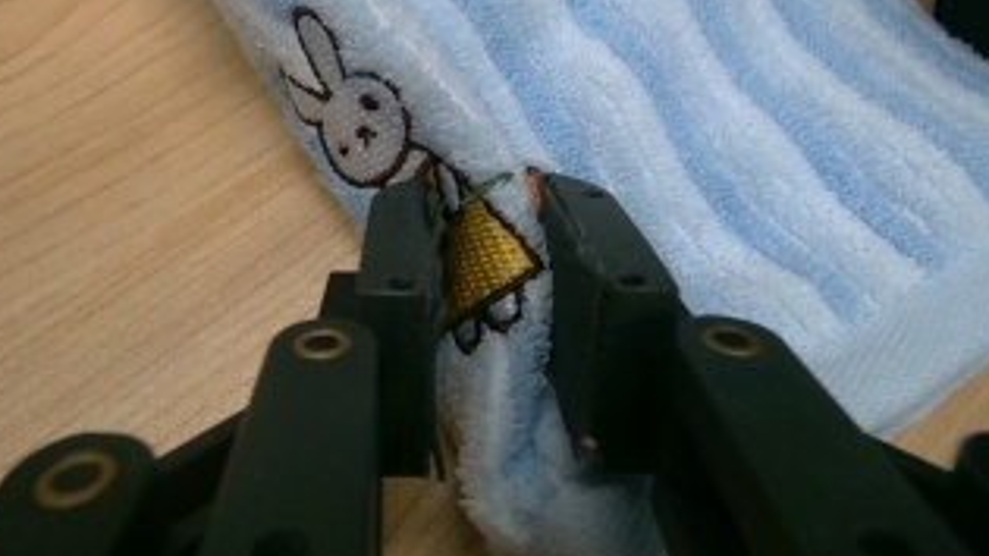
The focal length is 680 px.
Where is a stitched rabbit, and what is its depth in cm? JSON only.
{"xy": [353, 117], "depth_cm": 9.8}
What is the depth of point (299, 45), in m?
0.10
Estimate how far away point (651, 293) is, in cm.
7.3
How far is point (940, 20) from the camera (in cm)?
14.9
